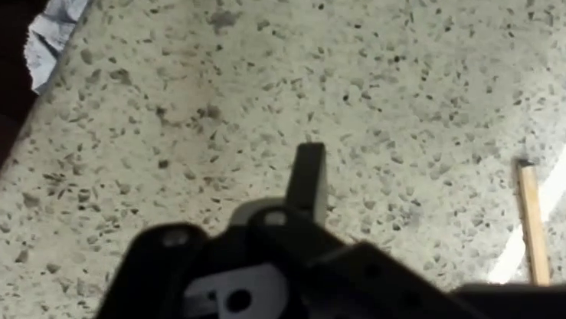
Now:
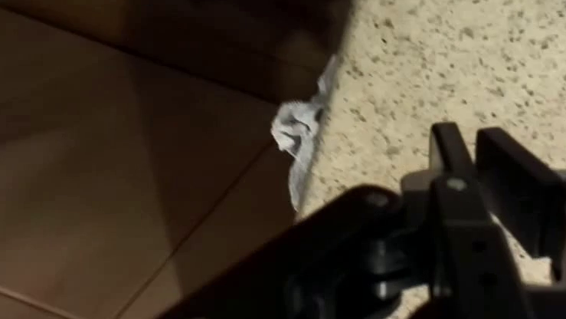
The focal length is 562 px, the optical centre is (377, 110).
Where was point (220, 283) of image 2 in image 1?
on the gripper
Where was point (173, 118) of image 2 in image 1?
out of view
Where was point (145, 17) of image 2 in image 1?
out of view
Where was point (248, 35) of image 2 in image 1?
hidden
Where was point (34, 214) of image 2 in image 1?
out of view
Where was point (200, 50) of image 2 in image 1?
out of view
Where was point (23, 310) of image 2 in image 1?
out of view
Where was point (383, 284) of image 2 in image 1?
on the gripper
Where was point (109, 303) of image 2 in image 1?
out of view
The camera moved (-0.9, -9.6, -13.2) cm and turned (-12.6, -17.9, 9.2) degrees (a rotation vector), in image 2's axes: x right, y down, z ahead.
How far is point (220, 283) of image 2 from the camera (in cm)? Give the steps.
Same point in image 1: it moves with the camera, so can't triangulate
Depth by eye ≈ 9.5 cm
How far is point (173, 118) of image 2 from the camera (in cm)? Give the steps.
Same point in image 1: out of view, so can't triangulate
Depth by eye ≈ 101.9 cm
